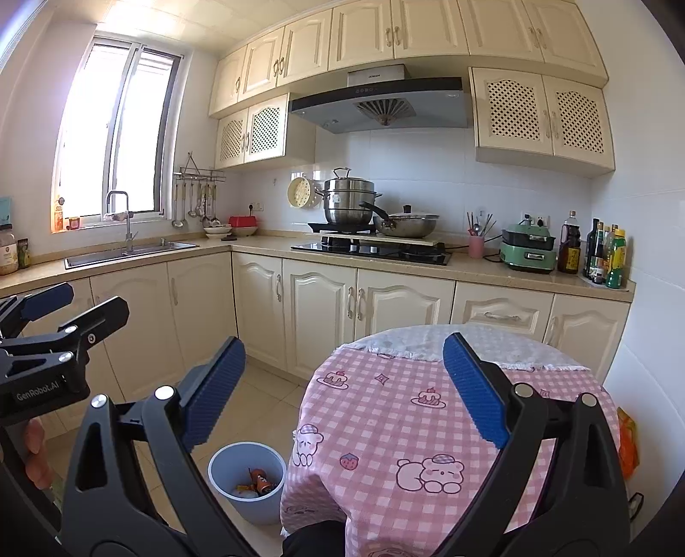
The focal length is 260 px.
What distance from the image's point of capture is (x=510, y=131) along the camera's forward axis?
0.93 meters

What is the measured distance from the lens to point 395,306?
1.06m

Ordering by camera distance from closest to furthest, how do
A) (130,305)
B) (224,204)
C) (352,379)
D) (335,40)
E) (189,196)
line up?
(352,379), (130,305), (335,40), (189,196), (224,204)

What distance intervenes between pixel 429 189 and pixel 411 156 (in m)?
0.23

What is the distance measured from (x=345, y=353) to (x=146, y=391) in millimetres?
1229

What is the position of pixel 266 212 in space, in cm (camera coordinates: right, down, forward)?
(-63.0, -42.0, 206.3)

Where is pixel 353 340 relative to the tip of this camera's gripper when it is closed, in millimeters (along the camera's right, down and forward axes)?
(42, 314, 1052)

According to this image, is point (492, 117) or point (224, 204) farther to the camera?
point (224, 204)

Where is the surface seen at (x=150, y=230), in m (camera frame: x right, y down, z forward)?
(-1.325, -0.226, 1.439)

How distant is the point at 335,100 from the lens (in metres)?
1.12

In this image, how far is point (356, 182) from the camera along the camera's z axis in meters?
1.35

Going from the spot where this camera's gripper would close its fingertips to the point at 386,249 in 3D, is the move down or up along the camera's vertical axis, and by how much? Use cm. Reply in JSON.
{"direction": "up", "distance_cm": 11.1}

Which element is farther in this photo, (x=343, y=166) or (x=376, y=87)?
(x=343, y=166)

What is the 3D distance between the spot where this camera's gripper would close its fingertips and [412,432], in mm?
267

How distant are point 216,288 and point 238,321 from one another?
0.936ft

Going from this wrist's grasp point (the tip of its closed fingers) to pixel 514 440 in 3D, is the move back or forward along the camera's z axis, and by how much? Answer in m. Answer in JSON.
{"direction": "back", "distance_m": 0.082}

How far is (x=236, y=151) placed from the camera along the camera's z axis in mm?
1719

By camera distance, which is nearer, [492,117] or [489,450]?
[489,450]

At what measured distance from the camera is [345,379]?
0.42 m

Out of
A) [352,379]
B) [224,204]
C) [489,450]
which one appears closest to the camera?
[489,450]

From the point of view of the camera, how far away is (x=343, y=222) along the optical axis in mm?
1391

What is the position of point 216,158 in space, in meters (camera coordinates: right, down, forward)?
(-1.028, -0.851, 1.836)

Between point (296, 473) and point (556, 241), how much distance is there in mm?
1578

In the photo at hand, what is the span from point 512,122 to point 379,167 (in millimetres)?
873

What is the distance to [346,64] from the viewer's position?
111.7 centimetres

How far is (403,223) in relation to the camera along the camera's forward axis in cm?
117.2

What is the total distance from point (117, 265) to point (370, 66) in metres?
1.56
